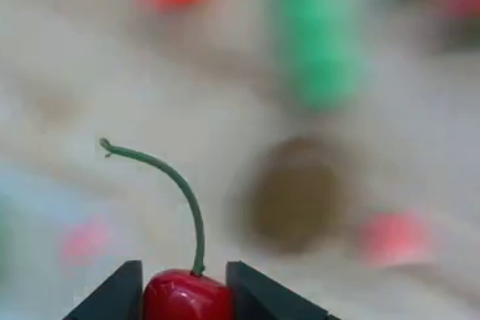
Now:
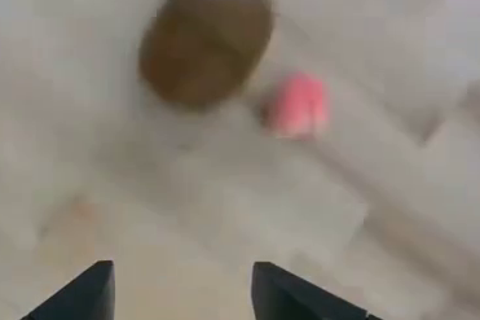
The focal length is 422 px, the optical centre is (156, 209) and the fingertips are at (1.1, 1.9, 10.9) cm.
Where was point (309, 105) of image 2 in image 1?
[403, 235]
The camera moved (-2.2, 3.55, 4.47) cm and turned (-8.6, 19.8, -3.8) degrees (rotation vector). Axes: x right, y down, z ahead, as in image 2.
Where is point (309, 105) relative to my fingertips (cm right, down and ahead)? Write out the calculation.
Match in image 1: (403, 235)
Lens distortion: small
Without the rotation = (403, 235) rotated by (8.6, -19.8, 3.8) degrees = (234, 182)
Shift in y = 182 - 105 = 77 px
Pixels from centre = 182 - 209 = -27 px
Depth = (focal length × move down - pixels from centre × move ahead) / shift = (422 × 3.55 - (-27) × 4.47) / 77 = (1498.1 - (-120.69)) / 77 = 1618.79 / 77 = 21.0 cm
Right of the camera = (x - centre x) × depth / focal length = (309 - 156) × 21.0 / 422 = 7.6 cm
Down from the camera = (y - centre y) × depth / focal length = (105 - 209) × 21.0 / 422 = -5.2 cm
Offset = (right, down, depth) - fingertips = (7.6, -5.2, 21.0) - (1.1, 1.9, 10.9) = (6.5, -7.1, 10.1) cm
Between the fingers? no
